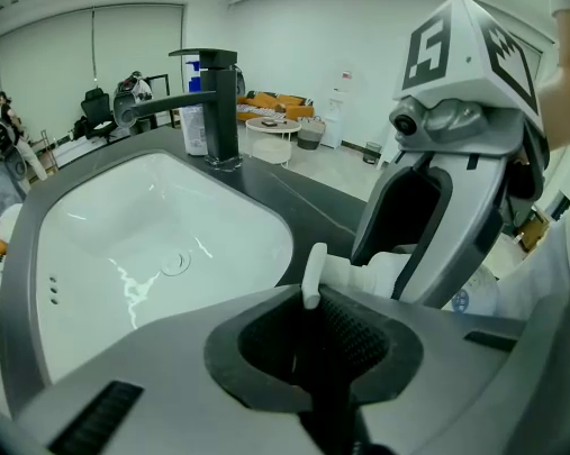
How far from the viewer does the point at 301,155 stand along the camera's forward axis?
2.364m

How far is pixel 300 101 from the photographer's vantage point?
264.1 cm

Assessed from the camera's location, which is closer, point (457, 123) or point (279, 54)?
point (457, 123)

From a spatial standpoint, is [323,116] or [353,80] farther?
[323,116]

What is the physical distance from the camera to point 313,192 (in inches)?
9.79

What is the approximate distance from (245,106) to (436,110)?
3928 mm

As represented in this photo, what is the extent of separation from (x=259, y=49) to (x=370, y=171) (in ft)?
11.493

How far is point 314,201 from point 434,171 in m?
0.163

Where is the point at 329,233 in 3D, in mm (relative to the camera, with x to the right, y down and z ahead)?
(52, 7, 195)

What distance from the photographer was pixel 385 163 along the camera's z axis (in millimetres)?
2296

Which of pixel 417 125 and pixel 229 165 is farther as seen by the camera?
pixel 229 165

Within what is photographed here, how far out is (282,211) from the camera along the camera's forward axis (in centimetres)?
21.6

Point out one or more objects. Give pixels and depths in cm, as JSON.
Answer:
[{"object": "spout", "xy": [315, 281], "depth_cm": 10.7}]

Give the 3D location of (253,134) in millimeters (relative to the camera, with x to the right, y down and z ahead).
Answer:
(-424, -1171, 1958)

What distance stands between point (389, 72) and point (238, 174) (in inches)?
119.34

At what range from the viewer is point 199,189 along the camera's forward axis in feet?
0.950

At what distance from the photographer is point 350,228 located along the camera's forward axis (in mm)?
201

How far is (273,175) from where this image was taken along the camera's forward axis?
27.6 cm
